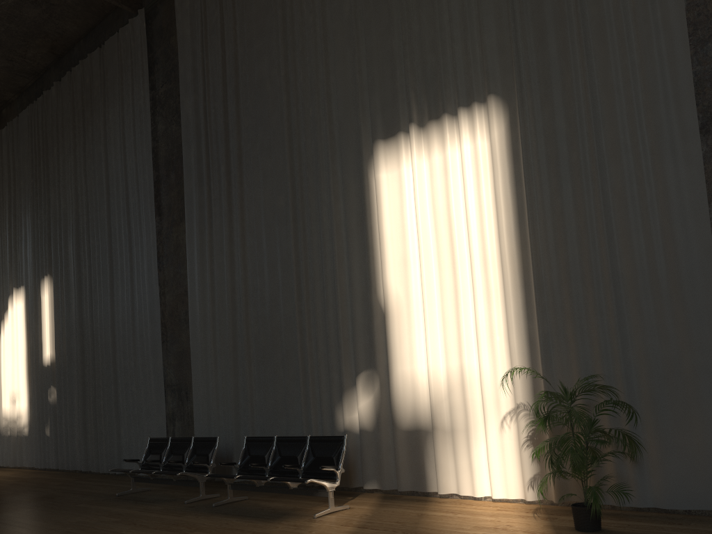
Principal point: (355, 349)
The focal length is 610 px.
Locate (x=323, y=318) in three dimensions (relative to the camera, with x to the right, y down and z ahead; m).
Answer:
(-0.44, -0.43, 8.31)

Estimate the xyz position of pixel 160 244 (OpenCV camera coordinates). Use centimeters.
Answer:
(-358, -193, 1119)

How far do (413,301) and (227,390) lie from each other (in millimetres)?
3766

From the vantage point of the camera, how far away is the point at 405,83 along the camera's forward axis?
7.49m

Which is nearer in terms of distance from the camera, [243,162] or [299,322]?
[299,322]

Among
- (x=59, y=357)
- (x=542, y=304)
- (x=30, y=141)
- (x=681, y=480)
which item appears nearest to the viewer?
(x=681, y=480)

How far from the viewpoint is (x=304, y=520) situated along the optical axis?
648 centimetres

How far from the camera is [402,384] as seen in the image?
7.42 metres

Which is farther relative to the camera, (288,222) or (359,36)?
(288,222)

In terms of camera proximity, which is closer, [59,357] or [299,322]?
[299,322]

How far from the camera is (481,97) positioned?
6808 mm

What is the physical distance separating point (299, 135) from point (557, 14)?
12.3 ft

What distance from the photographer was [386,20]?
7655mm

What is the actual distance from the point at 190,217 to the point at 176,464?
13.6ft

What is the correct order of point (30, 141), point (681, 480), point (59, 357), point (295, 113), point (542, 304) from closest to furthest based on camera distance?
point (681, 480) → point (542, 304) → point (295, 113) → point (59, 357) → point (30, 141)

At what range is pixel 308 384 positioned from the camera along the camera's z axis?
852 cm

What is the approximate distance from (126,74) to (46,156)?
11.8 feet

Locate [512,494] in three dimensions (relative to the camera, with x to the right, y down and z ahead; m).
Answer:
(1.66, 1.53, 6.47)

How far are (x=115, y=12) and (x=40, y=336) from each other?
713 cm

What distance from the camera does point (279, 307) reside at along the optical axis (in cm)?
888

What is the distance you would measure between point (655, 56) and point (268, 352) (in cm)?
594

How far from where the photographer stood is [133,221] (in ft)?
37.6

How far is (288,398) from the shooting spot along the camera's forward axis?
870 centimetres
